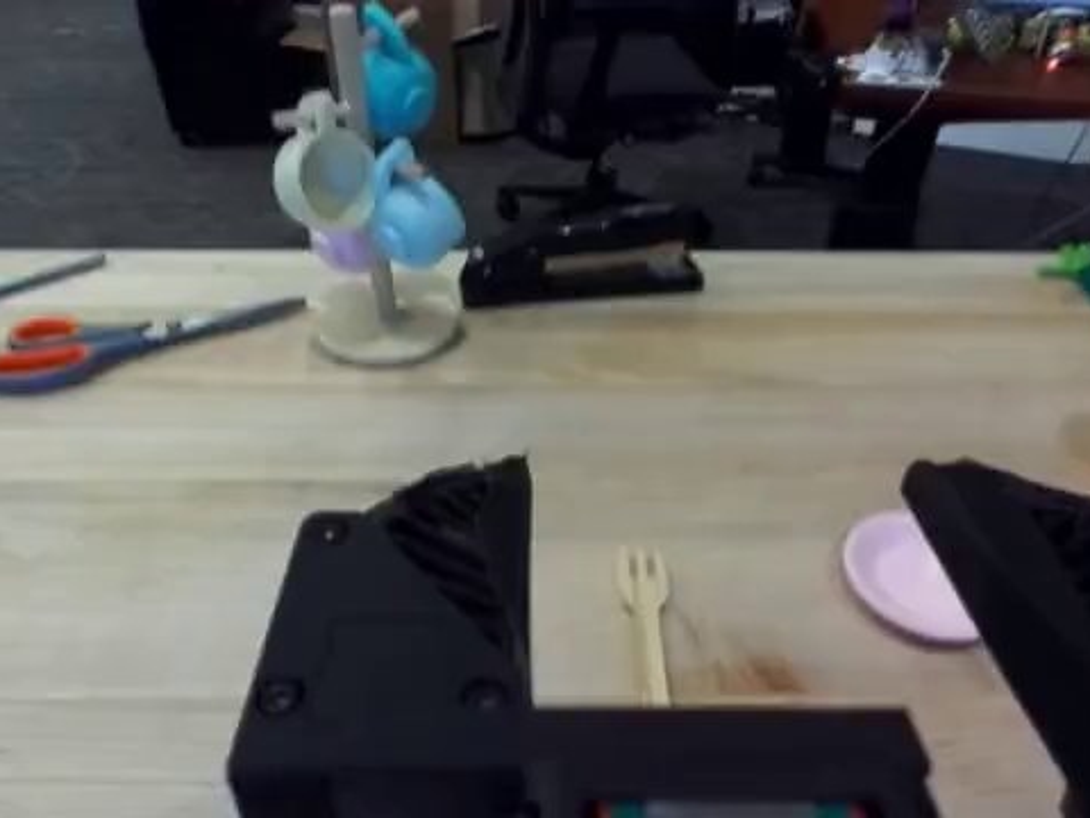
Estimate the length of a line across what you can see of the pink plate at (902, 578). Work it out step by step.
True size: about 7.3 cm
Edge pixels: (863, 519), (933, 644)
Size in pixels = sqrt((933 - 863)^2 + (644 - 519)^2) = 143 px
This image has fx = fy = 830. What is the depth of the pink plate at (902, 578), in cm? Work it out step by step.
Depth = focal length * true size / size in pixels = 830 * 7.3 / 143 = 42.4 cm
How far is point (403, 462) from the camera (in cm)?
48.2
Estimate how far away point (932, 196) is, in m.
2.702
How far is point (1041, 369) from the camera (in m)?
0.561
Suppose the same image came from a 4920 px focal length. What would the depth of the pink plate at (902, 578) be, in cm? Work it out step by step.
Depth = focal length * true size / size in pixels = 4920 * 7.3 / 143 = 251.2 cm
